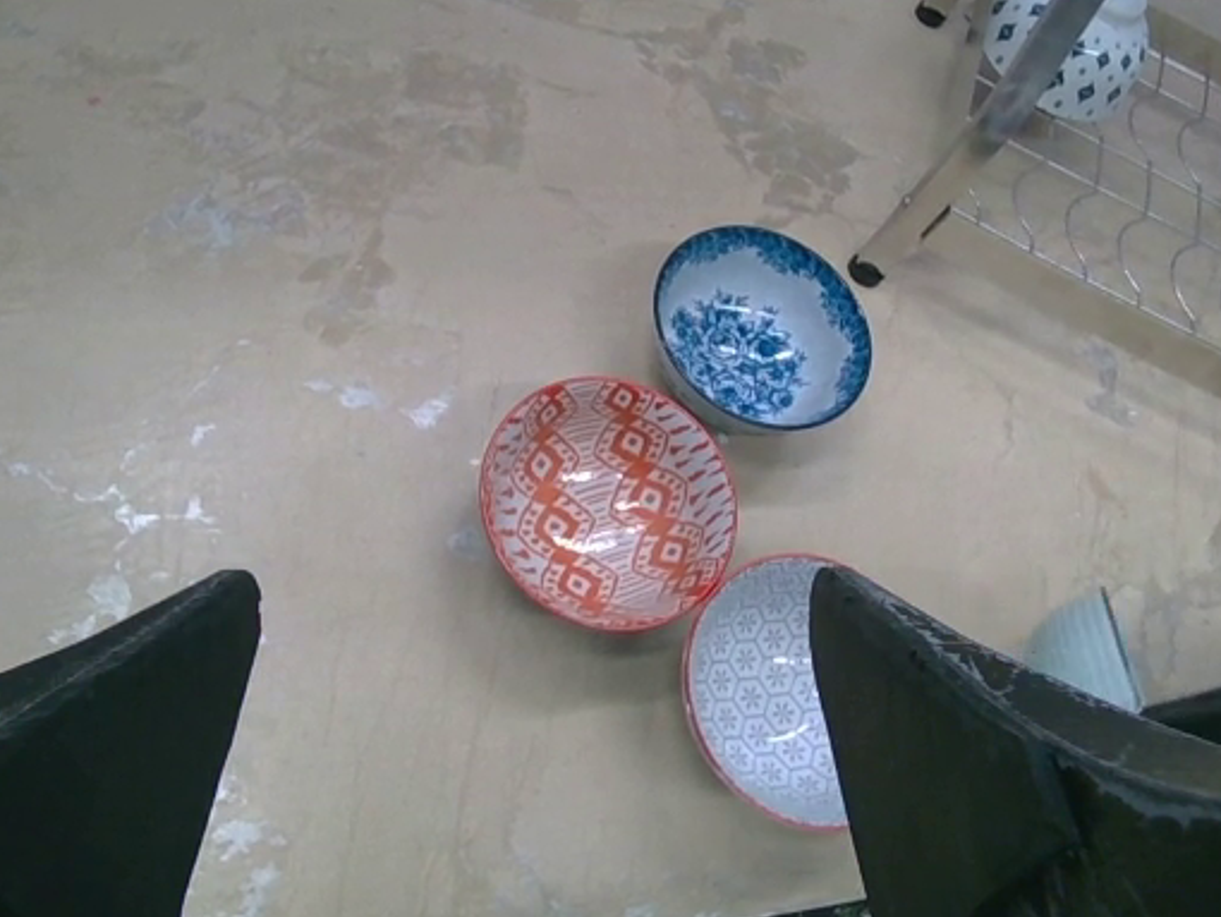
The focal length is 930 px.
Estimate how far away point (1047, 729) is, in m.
0.081
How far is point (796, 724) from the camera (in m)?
0.414
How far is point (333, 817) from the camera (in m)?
0.384
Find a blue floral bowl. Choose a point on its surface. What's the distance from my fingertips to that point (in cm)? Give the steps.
Where the fingertips would meet: at (532, 589), depth ≈ 14.8 cm
Blue floral bowl: at (760, 326), depth ≈ 52.2 cm
Ahead = object depth - fingertip depth = 52.2 - 14.8 = 37.4 cm
Right of the fingertips ≈ 10.7 cm
Down from the fingertips ≈ -8.4 cm
Total distance = sqrt(ahead^2 + right^2 + down^2) = sqrt(37.4^2 + 10.7^2 + (-8.4)^2) = 39.8 cm
